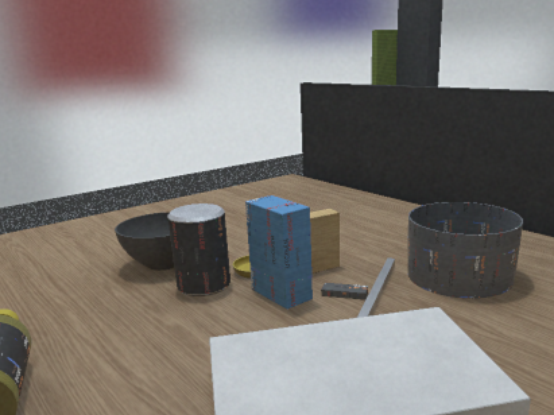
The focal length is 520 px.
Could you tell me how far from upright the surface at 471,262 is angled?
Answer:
1°.
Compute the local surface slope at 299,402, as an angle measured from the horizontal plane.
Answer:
0°.
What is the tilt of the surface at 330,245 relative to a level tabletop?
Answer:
90°.
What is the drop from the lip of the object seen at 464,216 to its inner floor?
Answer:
8.5 cm.
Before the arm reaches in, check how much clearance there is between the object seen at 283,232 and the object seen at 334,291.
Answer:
1.4 cm.
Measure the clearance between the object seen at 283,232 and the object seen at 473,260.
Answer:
14.3 cm.
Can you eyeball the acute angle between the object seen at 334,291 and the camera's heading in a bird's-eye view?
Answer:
71°.
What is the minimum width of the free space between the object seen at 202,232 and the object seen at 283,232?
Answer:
3.3 cm.
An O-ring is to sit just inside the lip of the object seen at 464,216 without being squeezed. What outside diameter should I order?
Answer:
14.5 cm.
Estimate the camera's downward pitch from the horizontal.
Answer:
16°.
